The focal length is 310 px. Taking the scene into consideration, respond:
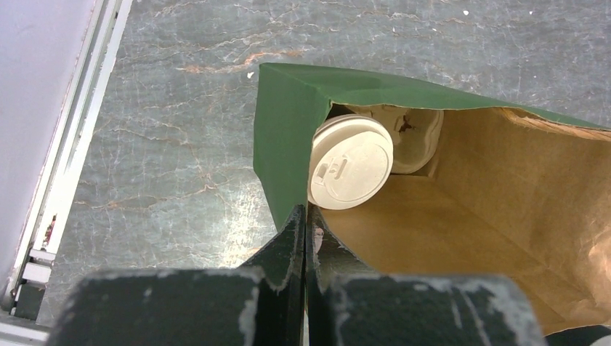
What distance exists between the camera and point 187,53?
433 millimetres

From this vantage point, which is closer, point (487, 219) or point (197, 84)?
point (487, 219)

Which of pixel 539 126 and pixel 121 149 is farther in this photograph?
pixel 121 149

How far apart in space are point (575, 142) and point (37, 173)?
594 millimetres

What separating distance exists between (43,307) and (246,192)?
295mm

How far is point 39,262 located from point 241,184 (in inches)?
11.34

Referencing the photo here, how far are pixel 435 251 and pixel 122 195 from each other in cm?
38.5

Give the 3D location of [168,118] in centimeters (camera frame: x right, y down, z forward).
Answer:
(-18.5, -7.3, 42.5)

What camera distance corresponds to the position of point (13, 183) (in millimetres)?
419

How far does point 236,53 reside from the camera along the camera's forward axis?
43.5 centimetres

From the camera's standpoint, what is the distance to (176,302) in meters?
0.032

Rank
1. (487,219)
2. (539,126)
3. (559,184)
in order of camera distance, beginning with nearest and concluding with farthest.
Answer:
(559,184) < (539,126) < (487,219)

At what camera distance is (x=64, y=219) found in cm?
41.3

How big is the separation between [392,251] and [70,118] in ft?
1.468

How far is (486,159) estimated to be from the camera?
0.943 ft

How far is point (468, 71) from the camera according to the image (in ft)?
1.456

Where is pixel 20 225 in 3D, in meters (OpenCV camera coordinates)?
(-0.386, 0.072, 0.428)

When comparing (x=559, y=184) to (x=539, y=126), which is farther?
(x=539, y=126)

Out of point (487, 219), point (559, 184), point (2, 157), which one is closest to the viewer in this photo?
point (559, 184)

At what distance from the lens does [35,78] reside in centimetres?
41.2

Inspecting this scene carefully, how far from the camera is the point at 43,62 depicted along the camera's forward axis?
1.360 feet

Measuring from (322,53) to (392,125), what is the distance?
0.505 feet

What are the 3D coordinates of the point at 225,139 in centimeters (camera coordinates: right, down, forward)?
(-10.8, -4.5, 42.5)
